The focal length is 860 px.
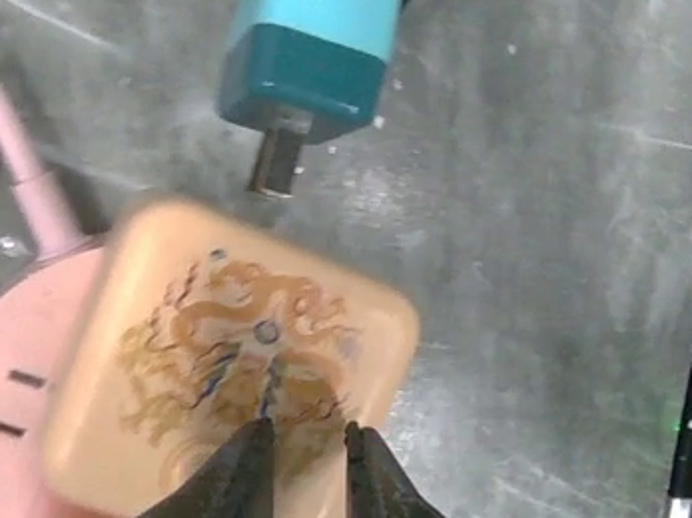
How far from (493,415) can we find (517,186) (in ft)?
0.23

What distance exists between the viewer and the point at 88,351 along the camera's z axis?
0.14 m

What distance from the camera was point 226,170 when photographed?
0.23 metres

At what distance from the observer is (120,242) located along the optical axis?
0.476ft

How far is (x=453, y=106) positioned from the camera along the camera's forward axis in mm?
248

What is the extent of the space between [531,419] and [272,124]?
0.14 metres

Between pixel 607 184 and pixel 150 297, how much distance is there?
16.7cm

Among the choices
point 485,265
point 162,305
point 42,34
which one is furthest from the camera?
point 485,265

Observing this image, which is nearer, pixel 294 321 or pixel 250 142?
pixel 294 321

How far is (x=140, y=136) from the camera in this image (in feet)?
0.74

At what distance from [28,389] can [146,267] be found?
7.2 cm

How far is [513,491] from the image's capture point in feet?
0.88

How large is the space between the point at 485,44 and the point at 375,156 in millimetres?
45

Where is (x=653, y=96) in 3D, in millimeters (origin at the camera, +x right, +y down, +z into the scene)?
(93, -49, 266)

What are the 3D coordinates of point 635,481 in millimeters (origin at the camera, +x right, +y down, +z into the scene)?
(96, 74, 281)

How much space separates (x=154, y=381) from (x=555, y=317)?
154 mm

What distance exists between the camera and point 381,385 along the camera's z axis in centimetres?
15.7

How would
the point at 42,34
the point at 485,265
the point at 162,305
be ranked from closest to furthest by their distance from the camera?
the point at 162,305 → the point at 42,34 → the point at 485,265

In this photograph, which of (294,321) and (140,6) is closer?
(294,321)

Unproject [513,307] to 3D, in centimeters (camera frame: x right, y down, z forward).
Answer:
(5.1, 1.5, 26.1)

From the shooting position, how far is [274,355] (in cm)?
15.0

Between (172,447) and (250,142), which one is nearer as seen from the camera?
(172,447)

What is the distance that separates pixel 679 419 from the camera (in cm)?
28.3
